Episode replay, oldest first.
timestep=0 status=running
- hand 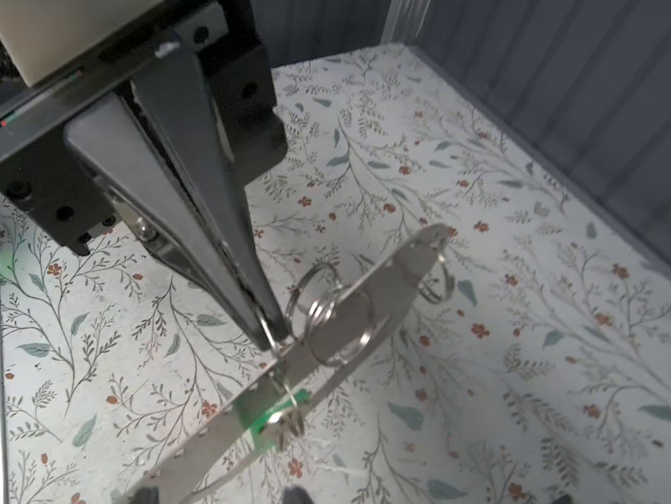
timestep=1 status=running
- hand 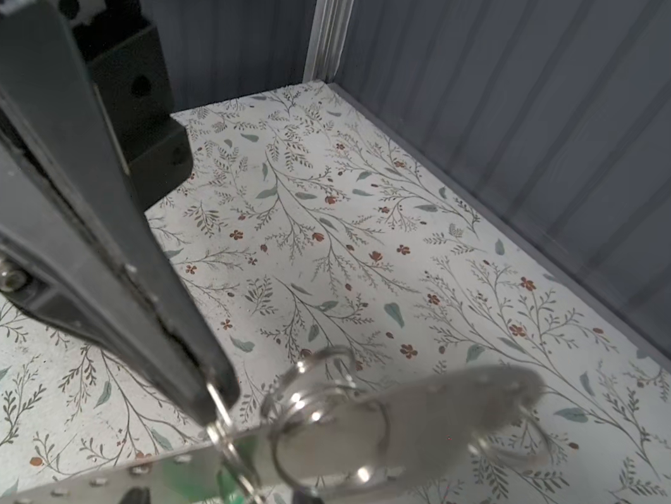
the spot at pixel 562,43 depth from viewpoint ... 58 centimeters
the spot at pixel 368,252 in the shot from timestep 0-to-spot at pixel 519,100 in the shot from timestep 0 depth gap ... 21 centimeters
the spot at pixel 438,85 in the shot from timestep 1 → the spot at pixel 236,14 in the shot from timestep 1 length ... 34 centimeters
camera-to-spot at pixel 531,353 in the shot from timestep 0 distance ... 49 centimeters
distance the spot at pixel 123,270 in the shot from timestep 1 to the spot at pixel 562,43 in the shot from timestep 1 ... 63 centimeters
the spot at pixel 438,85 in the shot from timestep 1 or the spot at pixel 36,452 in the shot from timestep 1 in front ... the spot at pixel 36,452 in the shot from timestep 1
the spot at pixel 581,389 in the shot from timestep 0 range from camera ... 47 centimeters
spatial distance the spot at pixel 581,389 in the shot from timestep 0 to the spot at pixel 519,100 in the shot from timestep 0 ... 43 centimeters
